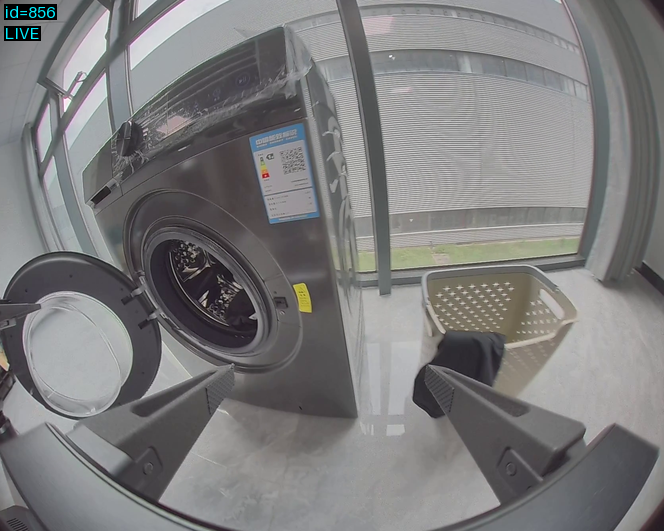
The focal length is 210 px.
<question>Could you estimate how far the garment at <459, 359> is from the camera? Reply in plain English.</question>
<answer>The estimated depth of the garment at <459, 359> from the camera is 31.9 cm.</answer>
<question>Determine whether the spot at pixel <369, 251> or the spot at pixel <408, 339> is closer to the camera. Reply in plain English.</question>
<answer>Weighing the spot at pixel <369, 251> against the spot at pixel <408, 339> for camera distance, the nearer is the spot at pixel <408, 339>.</answer>
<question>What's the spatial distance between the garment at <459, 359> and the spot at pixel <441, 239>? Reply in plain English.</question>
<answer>The real-world distance between the garment at <459, 359> and the spot at pixel <441, 239> is approximately 83.7 cm.</answer>
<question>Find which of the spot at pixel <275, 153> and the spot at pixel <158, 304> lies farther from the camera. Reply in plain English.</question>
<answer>Of the spot at pixel <275, 153> and the spot at pixel <158, 304>, the more distant from the viewpoint is the spot at pixel <158, 304>.</answer>
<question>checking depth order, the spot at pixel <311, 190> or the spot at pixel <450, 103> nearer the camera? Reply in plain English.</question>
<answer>Of the spot at pixel <311, 190> and the spot at pixel <450, 103>, the one in front from the camera's view is the spot at pixel <311, 190>.</answer>
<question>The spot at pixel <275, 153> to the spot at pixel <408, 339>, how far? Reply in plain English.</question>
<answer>distance from the spot at pixel <275, 153> to the spot at pixel <408, 339> is roughly 78.8 cm</answer>
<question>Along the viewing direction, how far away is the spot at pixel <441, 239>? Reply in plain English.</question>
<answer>Seen from the camera, the spot at pixel <441, 239> lies at a depth of 101.5 cm.</answer>
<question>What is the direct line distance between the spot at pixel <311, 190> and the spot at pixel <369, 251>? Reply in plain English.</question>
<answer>In the real scene, the spot at pixel <311, 190> and the spot at pixel <369, 251> are separated by 88.5 cm, point to point.</answer>
